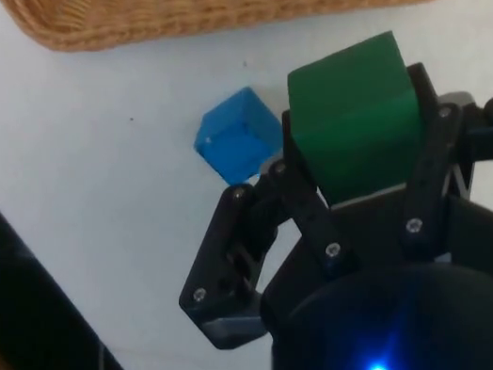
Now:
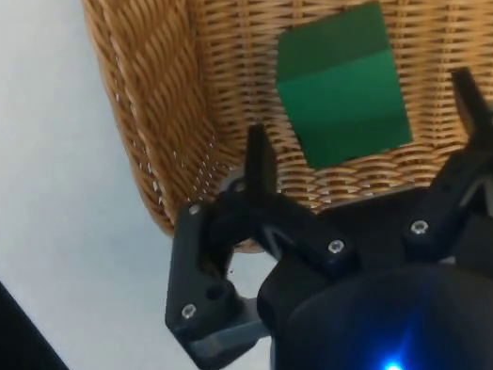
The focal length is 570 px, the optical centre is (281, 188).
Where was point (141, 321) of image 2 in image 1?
[69, 181]
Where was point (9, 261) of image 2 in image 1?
out of view
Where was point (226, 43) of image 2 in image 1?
out of view
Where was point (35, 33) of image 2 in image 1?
out of view
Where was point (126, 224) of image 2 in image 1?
[32, 74]
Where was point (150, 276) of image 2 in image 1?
[64, 130]
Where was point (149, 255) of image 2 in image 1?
[58, 106]
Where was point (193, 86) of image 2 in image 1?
out of view
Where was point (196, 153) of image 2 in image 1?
out of view
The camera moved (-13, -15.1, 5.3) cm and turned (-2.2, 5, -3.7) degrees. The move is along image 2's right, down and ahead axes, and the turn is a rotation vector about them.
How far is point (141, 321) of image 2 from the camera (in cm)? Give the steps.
Match in image 1: (69, 181)
Lens distortion: small
Without the rotation = (69, 181) rotated by (2.2, -5, 3.7) degrees = (12, 143)
Disparity in y = 143 - 321 = -178 px
Pixels from centre = 143 - 188 = -45 px
Depth = (focal length * move down - pixels from centre * move ahead) / disparity = (570 * (-15.1) - (-45) * 5.3) / (-178) = (-8607 - (-238.5)) / (-178) = -8368.5 / (-178) = 47.0 cm
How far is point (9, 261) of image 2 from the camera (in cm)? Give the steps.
Match in image 1: out of view, so can't triangulate
Estimated depth: about 42.6 cm
